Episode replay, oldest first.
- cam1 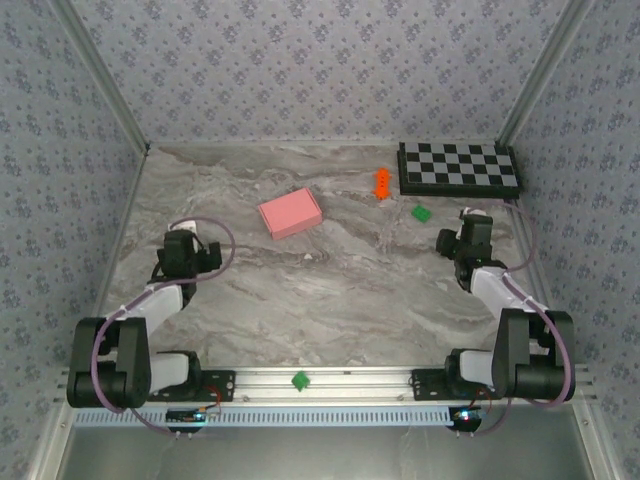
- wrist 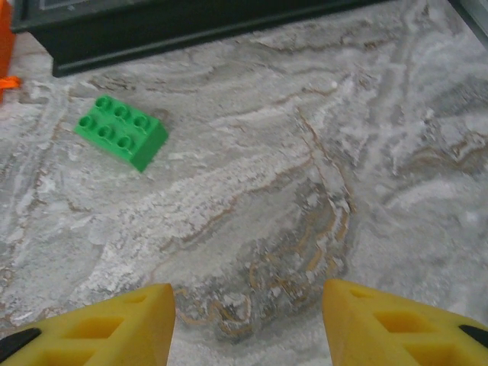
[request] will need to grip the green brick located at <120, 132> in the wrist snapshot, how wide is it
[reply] around 3.1cm
